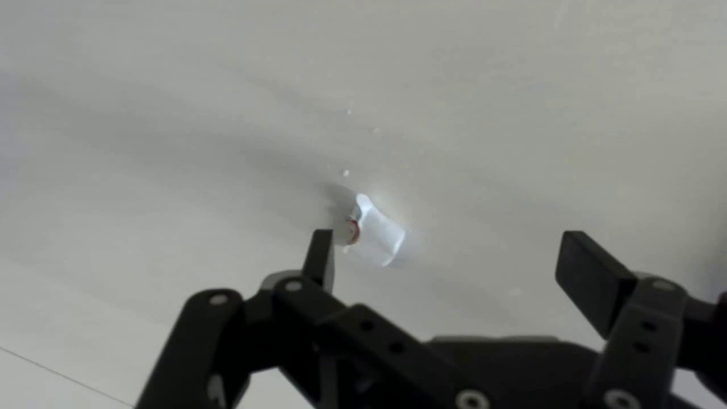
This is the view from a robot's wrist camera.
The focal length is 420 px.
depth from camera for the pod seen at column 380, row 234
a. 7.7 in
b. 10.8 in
b
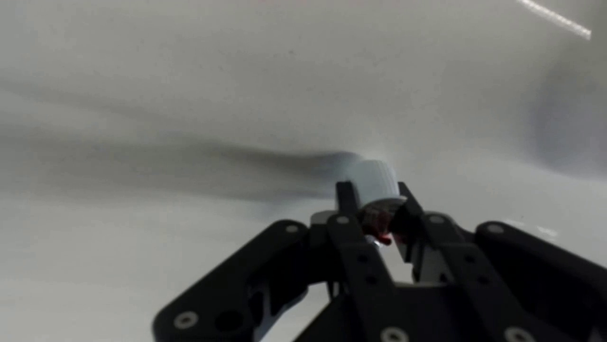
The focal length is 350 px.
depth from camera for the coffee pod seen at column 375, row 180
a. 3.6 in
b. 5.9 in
b
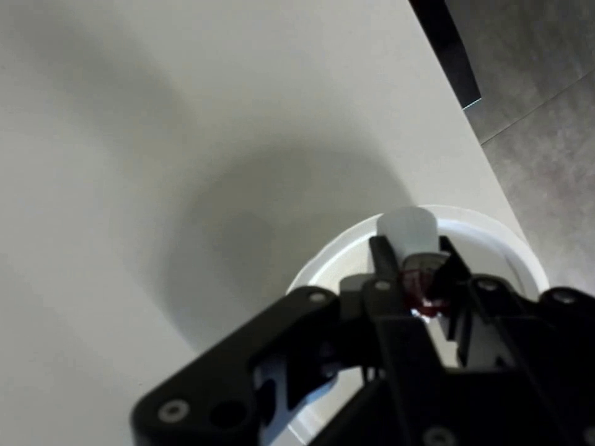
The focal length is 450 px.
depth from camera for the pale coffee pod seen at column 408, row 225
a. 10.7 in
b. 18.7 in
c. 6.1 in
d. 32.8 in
c
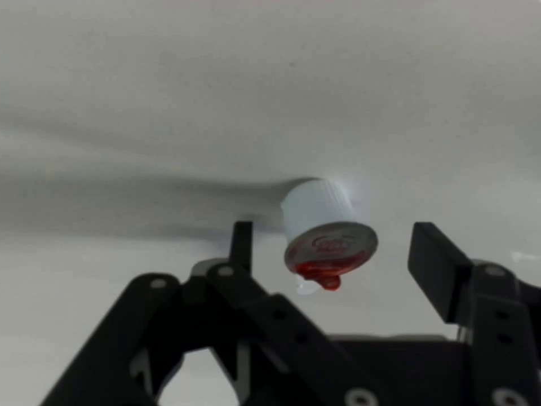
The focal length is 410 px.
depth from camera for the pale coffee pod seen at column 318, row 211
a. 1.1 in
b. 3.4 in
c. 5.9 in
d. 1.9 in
c
